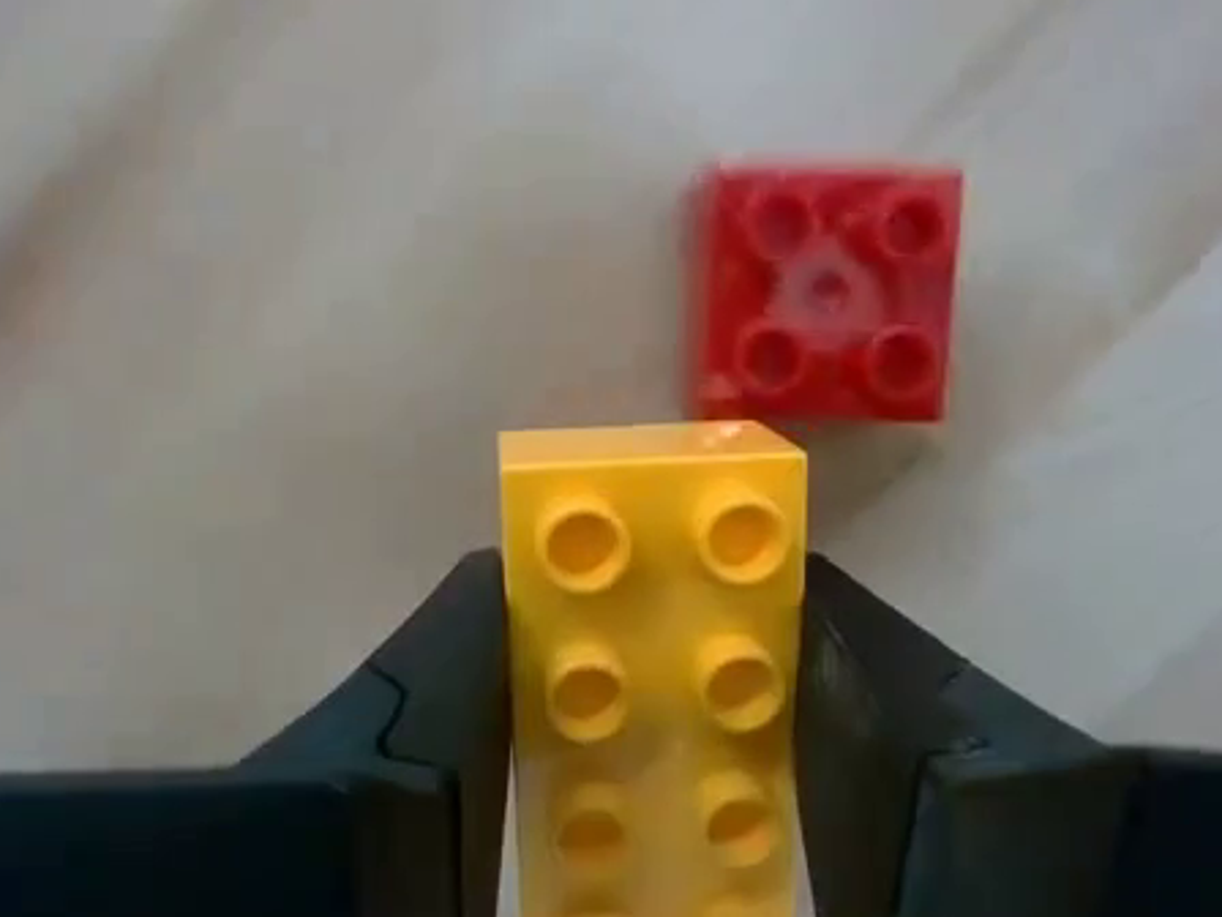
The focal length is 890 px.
**Question:** Determine the physical width of the red block located at (x=827, y=296). Reply in plain English.
**Answer:** For the red block located at (x=827, y=296), the width is 0.032 m.

**Question:** Estimate the distance from the camera to the long yellow block located at (x=647, y=645). Reply in plain English.
**Answer:** The camera sees the long yellow block located at (x=647, y=645) at a depth of 0.091 m.

